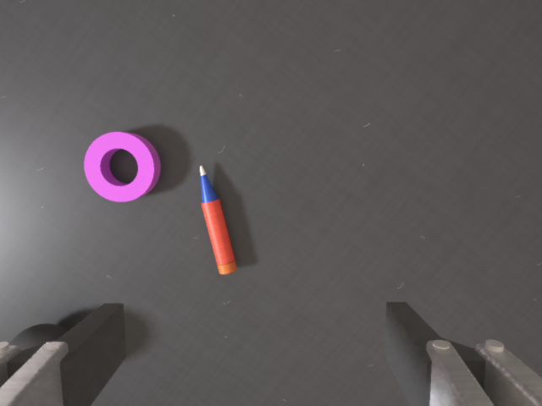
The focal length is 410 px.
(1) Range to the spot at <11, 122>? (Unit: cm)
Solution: ~35.7 cm
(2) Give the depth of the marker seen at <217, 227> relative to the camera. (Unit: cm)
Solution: ~35.2 cm
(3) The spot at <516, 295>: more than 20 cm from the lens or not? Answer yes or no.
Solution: Yes
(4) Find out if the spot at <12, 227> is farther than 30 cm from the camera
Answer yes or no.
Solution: Yes
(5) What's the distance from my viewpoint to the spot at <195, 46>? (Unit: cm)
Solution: ~34.4 cm
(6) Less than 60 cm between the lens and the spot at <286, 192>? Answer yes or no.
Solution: Yes
